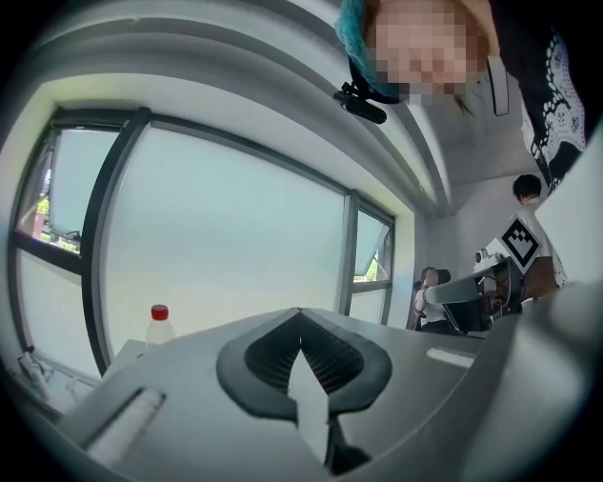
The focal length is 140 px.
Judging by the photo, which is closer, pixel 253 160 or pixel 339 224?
pixel 253 160

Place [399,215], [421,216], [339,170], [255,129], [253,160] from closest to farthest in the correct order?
[255,129] → [253,160] → [339,170] → [399,215] → [421,216]

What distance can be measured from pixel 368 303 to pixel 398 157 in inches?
58.78

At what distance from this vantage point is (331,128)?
751mm

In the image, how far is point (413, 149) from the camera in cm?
81.6

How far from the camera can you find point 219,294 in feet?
2.327

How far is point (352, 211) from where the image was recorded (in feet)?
4.013

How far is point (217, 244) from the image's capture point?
0.721 metres

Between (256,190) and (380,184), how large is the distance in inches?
38.32

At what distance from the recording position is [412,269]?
4.687 feet

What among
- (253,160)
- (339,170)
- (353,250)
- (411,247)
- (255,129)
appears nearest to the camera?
(255,129)

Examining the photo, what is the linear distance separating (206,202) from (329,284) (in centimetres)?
105.9

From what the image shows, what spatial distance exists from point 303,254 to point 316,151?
701 mm

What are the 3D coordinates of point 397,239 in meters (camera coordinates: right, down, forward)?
(1.230, -0.016, 1.641)

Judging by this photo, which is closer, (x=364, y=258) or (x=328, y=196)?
(x=328, y=196)

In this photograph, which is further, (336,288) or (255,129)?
(336,288)

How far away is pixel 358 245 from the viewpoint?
1570mm

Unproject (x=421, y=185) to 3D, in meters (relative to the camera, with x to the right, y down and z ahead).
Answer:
(1.293, -0.597, 1.225)

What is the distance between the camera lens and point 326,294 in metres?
1.140

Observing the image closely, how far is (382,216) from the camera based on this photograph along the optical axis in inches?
60.51

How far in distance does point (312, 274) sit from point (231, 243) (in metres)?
0.619

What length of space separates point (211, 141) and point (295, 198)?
67.9 cm

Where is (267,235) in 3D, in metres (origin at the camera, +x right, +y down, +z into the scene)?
(-0.216, -0.033, 0.886)
